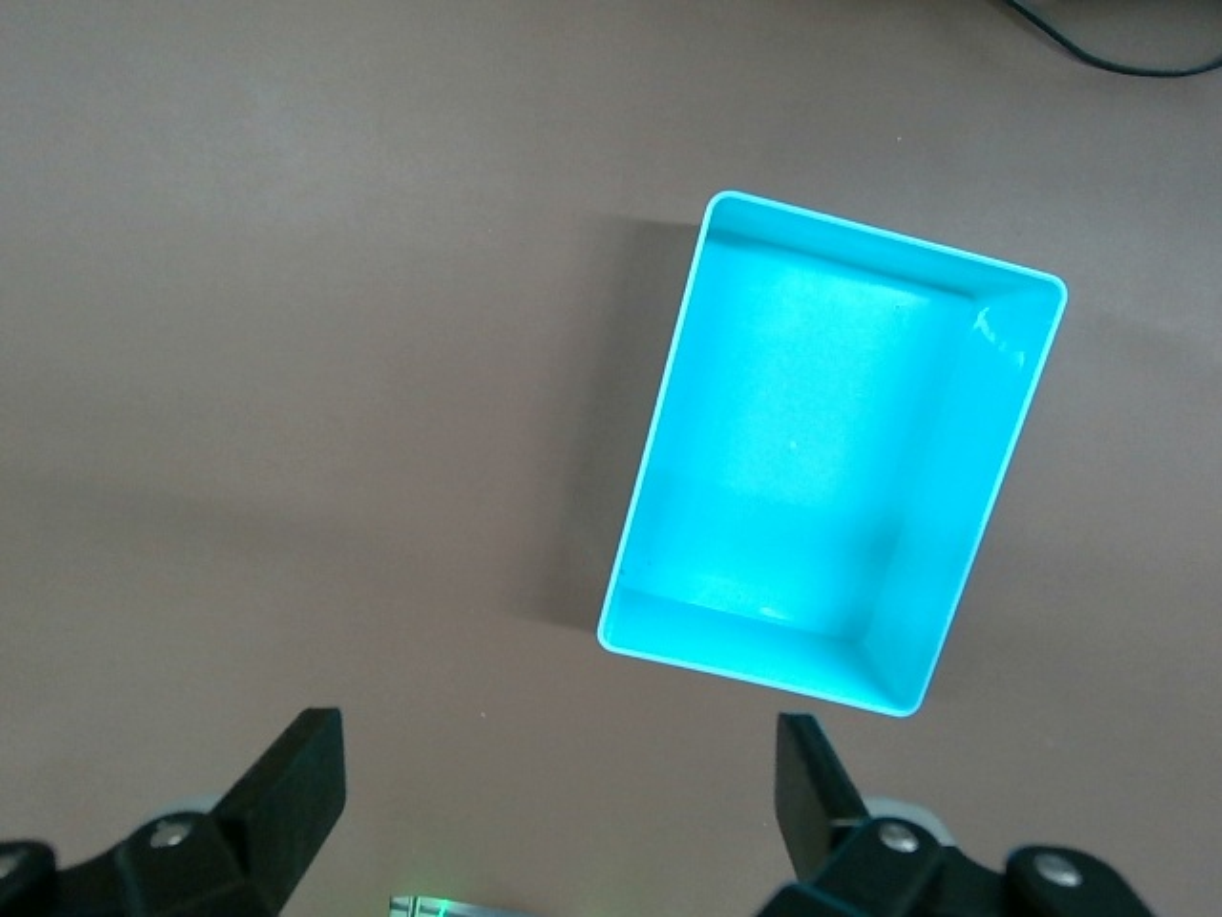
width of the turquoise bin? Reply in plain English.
I'd say 25.0 centimeters.
